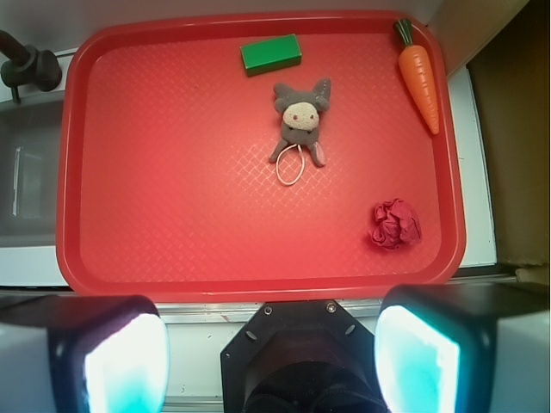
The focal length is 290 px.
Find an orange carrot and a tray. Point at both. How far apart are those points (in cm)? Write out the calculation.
Orange carrot: pixel (419, 77), depth ≈ 27.6 cm
Tray: pixel (172, 198), depth ≈ 29.3 cm
Gap across the image ≈ 28.0 cm
Depth gap = 29.3 − 27.6 = 1.7 cm
Straight-line distance = √(gap across the image² + depth gap²) = √(28.0² + 1.7²) = 28.1 cm
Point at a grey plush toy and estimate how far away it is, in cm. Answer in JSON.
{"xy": [300, 120], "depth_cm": 26.2}
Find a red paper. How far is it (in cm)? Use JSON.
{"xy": [395, 224], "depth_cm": 24.6}
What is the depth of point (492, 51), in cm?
25.9
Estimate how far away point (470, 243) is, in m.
0.282
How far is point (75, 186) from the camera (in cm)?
29.2
